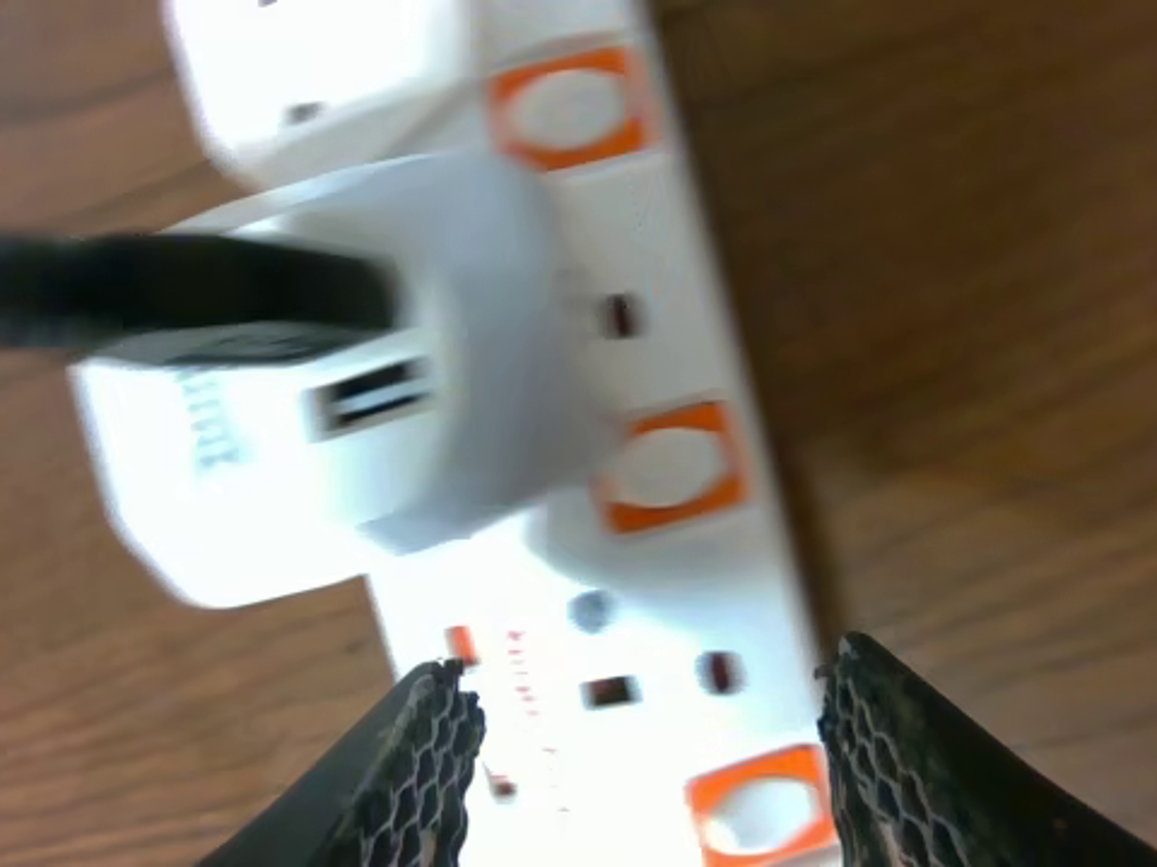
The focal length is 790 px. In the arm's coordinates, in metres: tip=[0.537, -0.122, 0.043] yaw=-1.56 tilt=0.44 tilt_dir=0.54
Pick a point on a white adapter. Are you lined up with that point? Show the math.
White adapter: at (312, 446)
Going straight down, the gripper lands at: (651, 655)
Offset right in the picture: about -0.034 m
Offset up in the picture: about 0.032 m
Picture right, in the arm's axes = (cos(yaw), sin(yaw)) = (cos(-1.56), sin(-1.56)) = (0.011, -1.000)
Picture up, in the arm's axes = (-sin(yaw), cos(yaw)) = (1.000, 0.011)
Move = offset right * picture right + offset up * picture up = -0.034 * (0.011, -1.000) + 0.032 * (1.000, 0.011) = (0.032, 0.034) m
New position = tip + move = (0.537, -0.122) + (0.032, 0.034) = (0.569, -0.088) m
Distance to move = sqrt(0.032^2 + 0.034^2) = 0.047 m
Lined up (within 0.02 m)? 0.047 >= 0.02, so no
